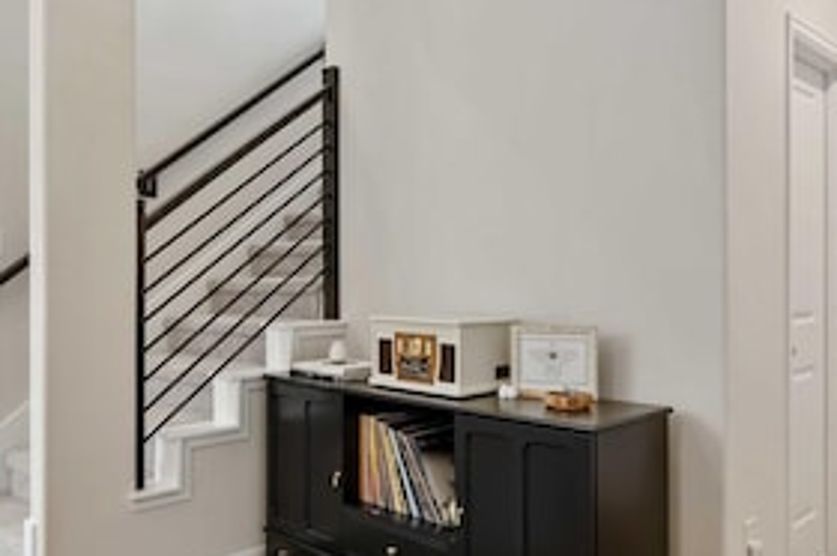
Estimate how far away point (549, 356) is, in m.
2.523
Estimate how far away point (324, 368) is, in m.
2.966
